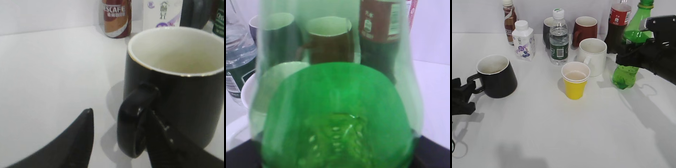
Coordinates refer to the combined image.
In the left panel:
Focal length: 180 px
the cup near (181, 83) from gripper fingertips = 5cm
